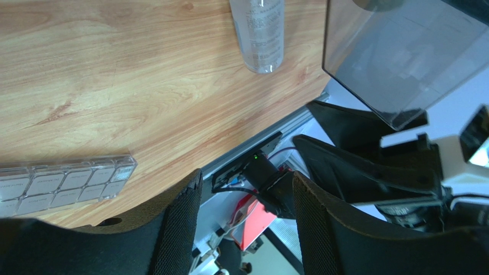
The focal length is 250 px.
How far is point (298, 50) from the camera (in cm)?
34.6
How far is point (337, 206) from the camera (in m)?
0.089
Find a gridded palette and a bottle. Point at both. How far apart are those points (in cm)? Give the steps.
Gridded palette: pixel (43, 185), depth: about 17.6 cm
Bottle: pixel (257, 13), depth: about 17.8 cm
Gap across the image: about 19.7 cm
Depth gap = 17.8 - 17.6 = 0.2 cm
Total distance = sqrt(gap across the image^2 + depth gap^2) = sqrt(19.7^2 + 0.2^2) = 19.7 cm
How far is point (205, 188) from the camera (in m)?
0.466
